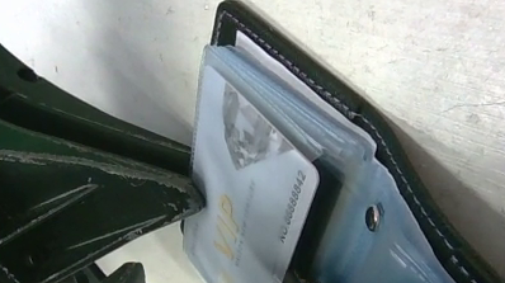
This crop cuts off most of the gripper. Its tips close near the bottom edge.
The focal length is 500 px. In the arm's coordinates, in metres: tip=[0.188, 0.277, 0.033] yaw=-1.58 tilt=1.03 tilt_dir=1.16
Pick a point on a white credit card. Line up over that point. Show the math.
White credit card: at (256, 182)
Spot straight below the gripper: (251, 258)
Error right in the picture ≈ 0.002 m
Error up in the picture ≈ 0.027 m
Picture right, in the arm's axes = (cos(yaw), sin(yaw)) = (cos(-1.58), sin(-1.58)) = (-0.009, -1.000)
Picture up, in the arm's axes = (-sin(yaw), cos(yaw)) = (1.000, -0.009)
Move = error right * picture right + error up * picture up = 0.002 * (-0.009, -1.000) + 0.027 * (1.000, -0.009) = (0.027, -0.002) m
New position = tip + move = (0.188, 0.277) + (0.027, -0.002) = (0.215, 0.275) m
Length of the move = sqrt(0.027^2 + (-0.002)^2) = 0.027 m
Lined up before the move (within 0.02 m)? 0.027 >= 0.02, so no
